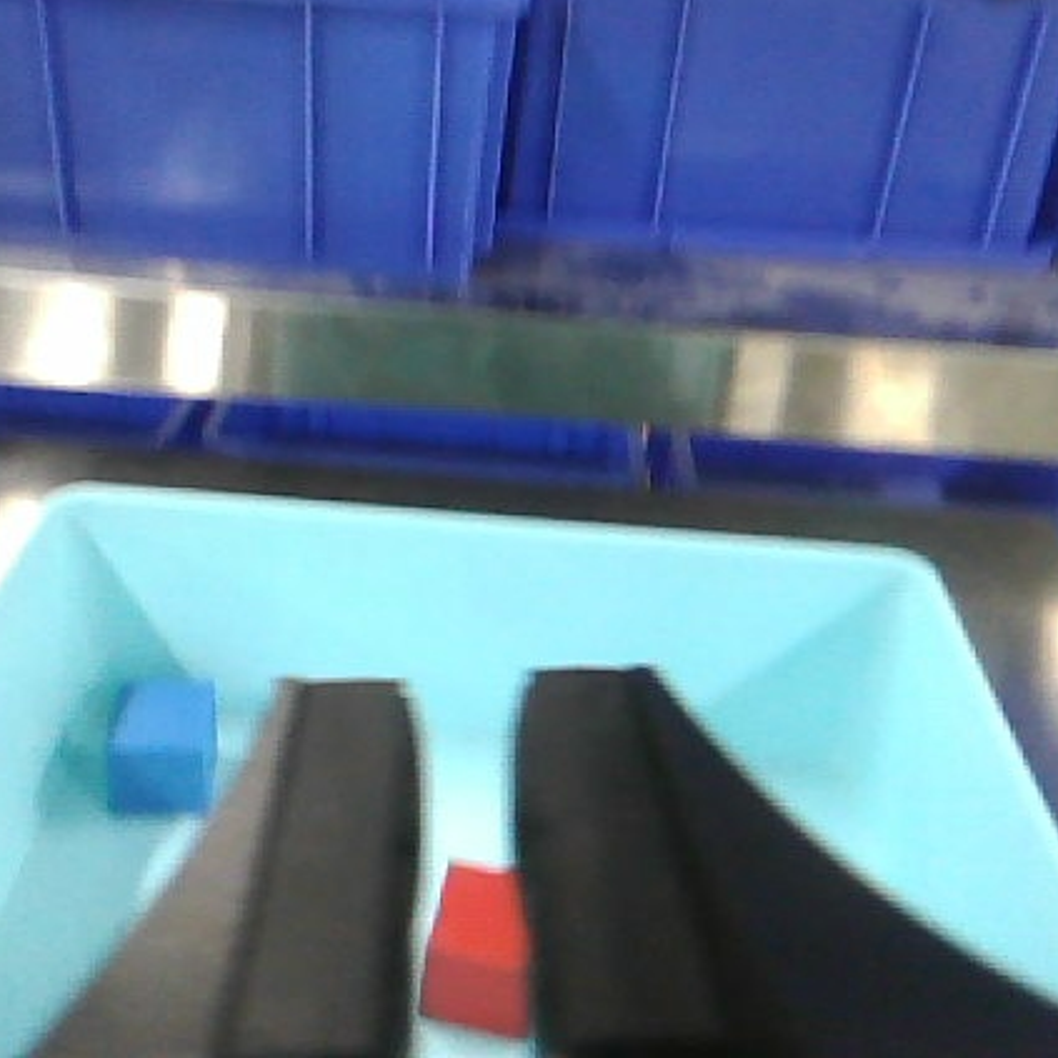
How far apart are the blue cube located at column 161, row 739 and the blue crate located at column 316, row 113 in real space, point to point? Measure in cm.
35.6
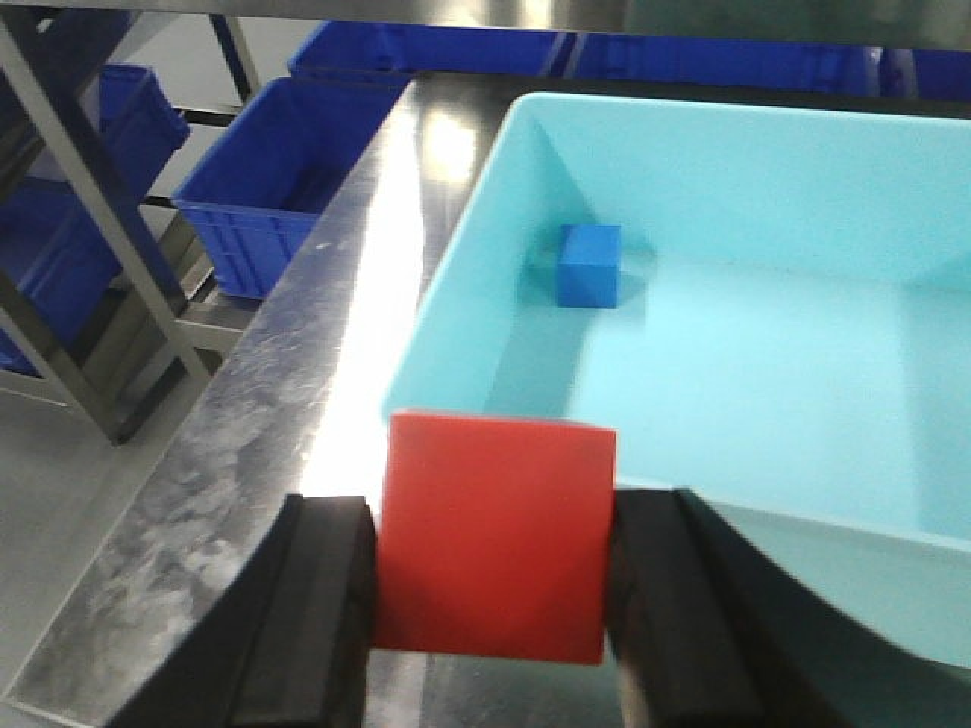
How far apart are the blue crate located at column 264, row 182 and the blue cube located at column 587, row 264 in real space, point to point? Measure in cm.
83.8
